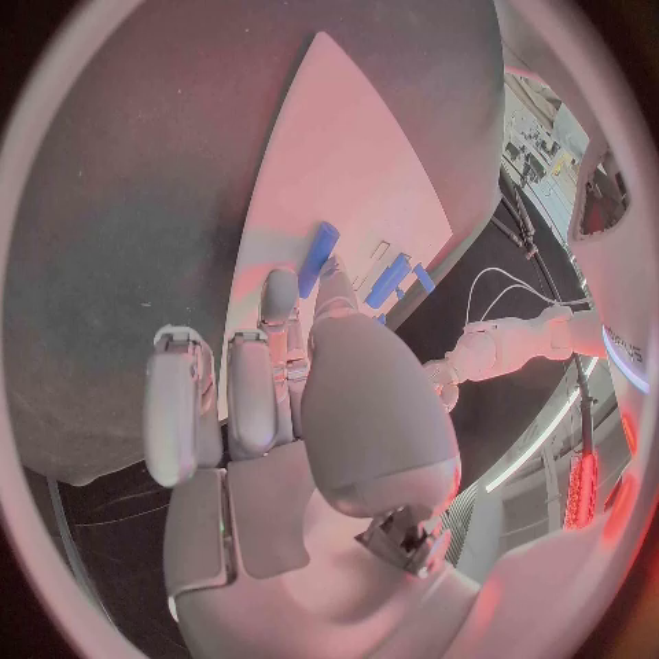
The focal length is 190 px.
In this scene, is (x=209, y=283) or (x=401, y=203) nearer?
(x=209, y=283)

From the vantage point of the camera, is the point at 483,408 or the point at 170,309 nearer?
the point at 170,309

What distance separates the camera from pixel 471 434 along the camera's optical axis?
787mm

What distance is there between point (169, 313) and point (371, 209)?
16.2cm

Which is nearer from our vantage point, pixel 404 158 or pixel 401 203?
pixel 404 158

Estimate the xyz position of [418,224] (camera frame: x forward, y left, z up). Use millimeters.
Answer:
(198, -116, 103)

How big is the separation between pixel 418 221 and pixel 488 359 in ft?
1.086

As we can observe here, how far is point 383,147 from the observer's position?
9.8 cm

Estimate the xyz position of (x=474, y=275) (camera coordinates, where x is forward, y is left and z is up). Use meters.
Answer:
(0.588, -0.603, 0.172)

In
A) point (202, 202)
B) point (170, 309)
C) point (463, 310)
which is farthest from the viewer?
point (463, 310)

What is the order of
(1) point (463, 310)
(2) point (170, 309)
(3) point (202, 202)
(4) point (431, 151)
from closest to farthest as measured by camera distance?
(3) point (202, 202) → (2) point (170, 309) → (4) point (431, 151) → (1) point (463, 310)

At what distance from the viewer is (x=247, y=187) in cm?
7.9

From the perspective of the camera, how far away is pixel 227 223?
8.6 centimetres

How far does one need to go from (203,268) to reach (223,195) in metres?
0.038

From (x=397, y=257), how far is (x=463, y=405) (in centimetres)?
100.2

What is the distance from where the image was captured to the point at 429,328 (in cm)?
75.2

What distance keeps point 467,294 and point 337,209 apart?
76.5 centimetres

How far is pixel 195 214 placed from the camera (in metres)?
0.071

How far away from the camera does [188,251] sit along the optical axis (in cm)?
8.2

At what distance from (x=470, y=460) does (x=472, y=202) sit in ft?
3.744

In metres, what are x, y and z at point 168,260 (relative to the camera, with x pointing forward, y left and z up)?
(0.076, 0.082, 0.029)

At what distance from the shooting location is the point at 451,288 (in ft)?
2.170

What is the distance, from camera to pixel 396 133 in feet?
0.308
